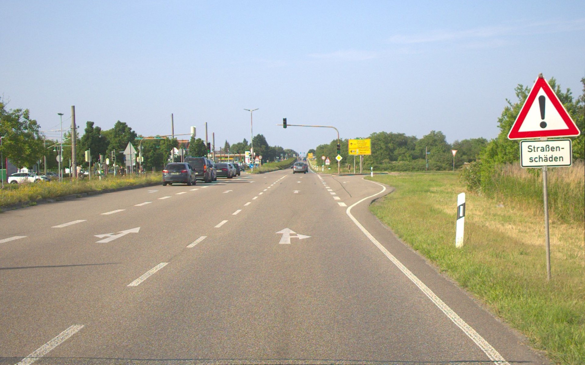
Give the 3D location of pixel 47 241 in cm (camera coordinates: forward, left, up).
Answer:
(1904, 443, -115)

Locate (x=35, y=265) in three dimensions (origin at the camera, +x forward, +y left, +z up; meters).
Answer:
(14.74, 3.60, -1.22)

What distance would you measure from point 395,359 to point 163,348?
6.10 ft

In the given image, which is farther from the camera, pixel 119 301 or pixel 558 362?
pixel 119 301

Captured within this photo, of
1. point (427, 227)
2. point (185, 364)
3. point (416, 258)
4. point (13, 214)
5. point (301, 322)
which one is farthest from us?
point (13, 214)

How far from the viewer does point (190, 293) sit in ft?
38.8

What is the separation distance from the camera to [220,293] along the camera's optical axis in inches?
468

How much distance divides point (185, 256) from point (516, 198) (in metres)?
20.5

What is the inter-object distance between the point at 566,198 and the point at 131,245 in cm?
1385

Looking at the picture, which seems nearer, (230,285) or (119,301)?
(119,301)

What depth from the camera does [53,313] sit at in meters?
10.3

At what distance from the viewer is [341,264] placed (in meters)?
15.4

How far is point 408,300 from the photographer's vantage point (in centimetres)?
1153

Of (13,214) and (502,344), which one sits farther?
(13,214)

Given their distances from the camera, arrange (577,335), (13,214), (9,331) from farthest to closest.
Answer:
(13,214), (9,331), (577,335)

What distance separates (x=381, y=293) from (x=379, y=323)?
90.4 inches

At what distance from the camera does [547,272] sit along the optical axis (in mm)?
13753

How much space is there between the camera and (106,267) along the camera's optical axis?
14711 millimetres

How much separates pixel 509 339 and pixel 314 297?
309cm

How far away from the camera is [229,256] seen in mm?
16528

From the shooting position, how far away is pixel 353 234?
2169cm

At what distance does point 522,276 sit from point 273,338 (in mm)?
4664

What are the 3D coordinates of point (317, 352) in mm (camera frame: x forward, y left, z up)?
(8240, -215, -1365)
